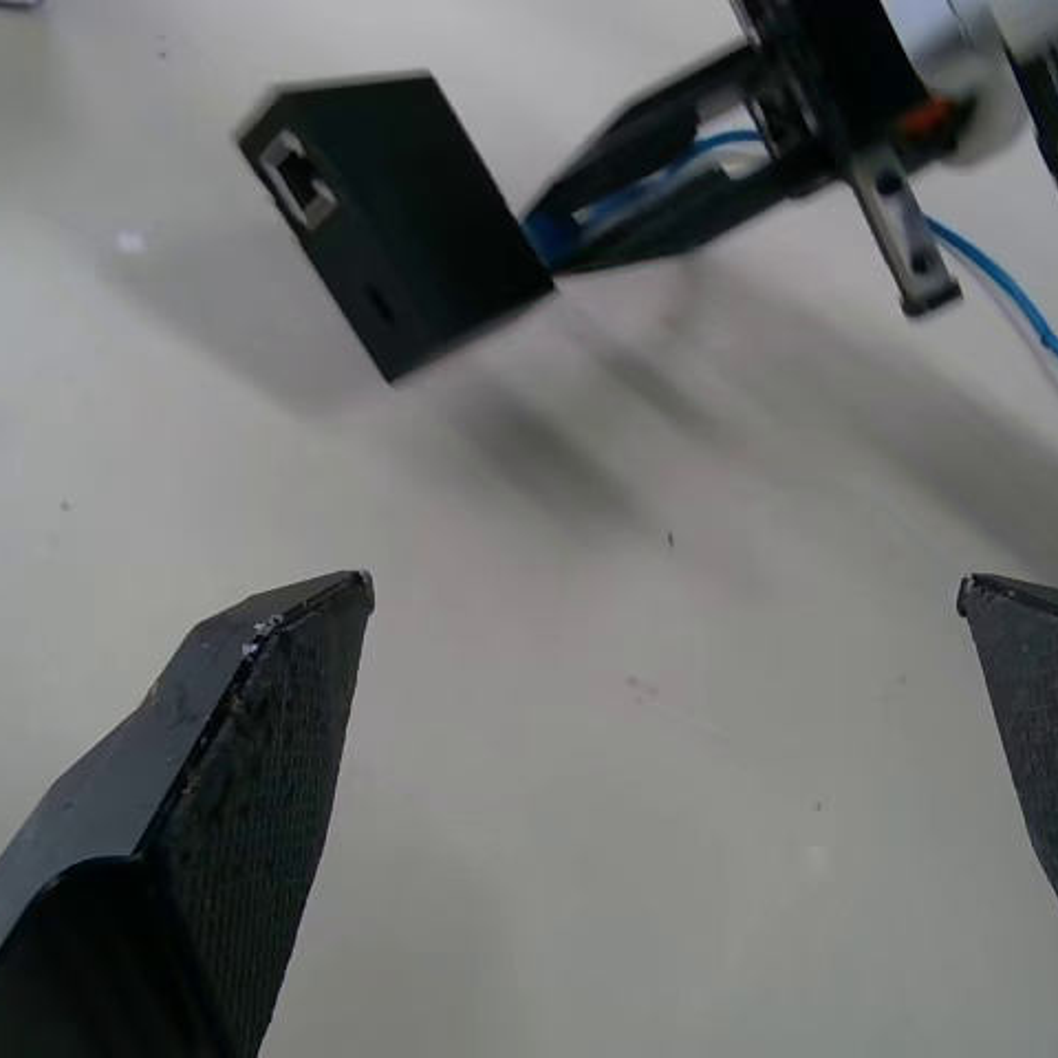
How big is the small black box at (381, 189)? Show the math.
Real size ≈ 5.9 cm
Edge pixels: (319, 85), (470, 336)
Size in the image = √((470 − 319)² + (336 − 85)²) = 293 px
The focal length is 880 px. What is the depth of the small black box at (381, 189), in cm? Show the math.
Distance = focal length × real size / size in the image = 880 × 5.9 / 293 = 17.7 cm
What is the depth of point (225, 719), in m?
0.07
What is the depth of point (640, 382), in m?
0.24
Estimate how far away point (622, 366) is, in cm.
24.1
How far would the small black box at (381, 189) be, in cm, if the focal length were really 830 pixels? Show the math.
Distance = focal length × real size / size in the image = 830 × 5.9 / 293 = 16.7 cm
